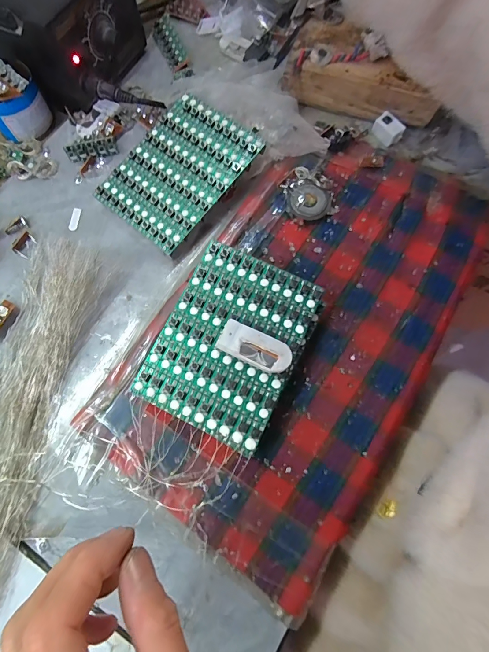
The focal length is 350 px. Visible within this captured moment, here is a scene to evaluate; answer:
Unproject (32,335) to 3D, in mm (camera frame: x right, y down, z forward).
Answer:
(-164, 7, 251)

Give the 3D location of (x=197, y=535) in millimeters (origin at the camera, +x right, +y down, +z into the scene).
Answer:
(-35, 146, 245)

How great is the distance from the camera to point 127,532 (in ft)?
0.473

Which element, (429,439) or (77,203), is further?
(429,439)

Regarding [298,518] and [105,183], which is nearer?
[298,518]

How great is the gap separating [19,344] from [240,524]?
0.212m

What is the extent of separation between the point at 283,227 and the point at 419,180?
0.139 metres

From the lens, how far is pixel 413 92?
322 millimetres

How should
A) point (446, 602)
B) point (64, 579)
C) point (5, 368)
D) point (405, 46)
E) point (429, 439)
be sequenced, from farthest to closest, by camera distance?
point (429, 439) > point (405, 46) > point (5, 368) > point (446, 602) > point (64, 579)

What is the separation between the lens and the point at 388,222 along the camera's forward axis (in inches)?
12.59

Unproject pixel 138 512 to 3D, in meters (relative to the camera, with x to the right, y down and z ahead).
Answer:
(-0.077, 0.133, 0.246)

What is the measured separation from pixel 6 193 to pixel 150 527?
1.032ft

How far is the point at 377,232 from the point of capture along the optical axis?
1.042 ft

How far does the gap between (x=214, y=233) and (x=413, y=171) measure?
7.84 inches

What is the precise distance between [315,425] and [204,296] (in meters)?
0.128

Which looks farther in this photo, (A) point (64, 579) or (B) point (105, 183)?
(B) point (105, 183)

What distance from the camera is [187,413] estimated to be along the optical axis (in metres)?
0.238

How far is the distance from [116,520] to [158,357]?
12.0 centimetres

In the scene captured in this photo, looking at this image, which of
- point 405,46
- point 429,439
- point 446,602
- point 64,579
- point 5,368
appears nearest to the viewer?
point 64,579

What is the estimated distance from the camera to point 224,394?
9.59 inches

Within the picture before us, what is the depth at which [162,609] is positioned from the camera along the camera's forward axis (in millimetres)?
130

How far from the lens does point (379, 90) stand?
0.325m

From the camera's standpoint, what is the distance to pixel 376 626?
11.41 inches
